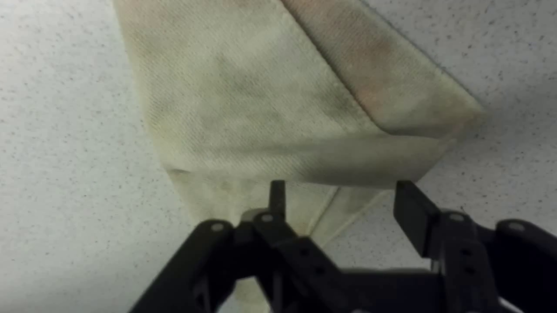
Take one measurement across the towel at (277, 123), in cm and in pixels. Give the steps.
Real span: about 20.3 cm
Edges: (146, 123), (468, 123)
Span in pixels = 468 - 146 = 322 px
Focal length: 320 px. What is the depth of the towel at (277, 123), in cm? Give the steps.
Distance = focal length * real span / span in pixels = 320 * 20.3 / 322 = 20.2 cm
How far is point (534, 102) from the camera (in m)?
0.188
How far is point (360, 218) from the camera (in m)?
0.247
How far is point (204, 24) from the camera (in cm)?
17.8
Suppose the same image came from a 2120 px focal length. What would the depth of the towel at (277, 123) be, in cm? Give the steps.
Distance = focal length * real span / span in pixels = 2120 * 20.3 / 322 = 133.7 cm
